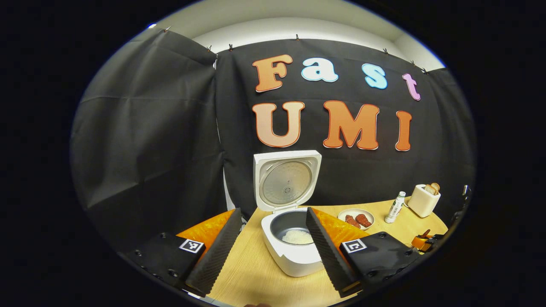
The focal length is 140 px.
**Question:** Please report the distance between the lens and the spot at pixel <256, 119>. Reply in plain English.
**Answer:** Depth: 87.4 cm.

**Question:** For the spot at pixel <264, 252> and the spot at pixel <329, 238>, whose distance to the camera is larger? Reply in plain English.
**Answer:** The spot at pixel <264, 252>, I'd say.

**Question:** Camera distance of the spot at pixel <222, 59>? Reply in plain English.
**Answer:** 83.4 cm from the camera.

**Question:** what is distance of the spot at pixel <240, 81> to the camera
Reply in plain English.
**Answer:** Maybe 85.9 cm.

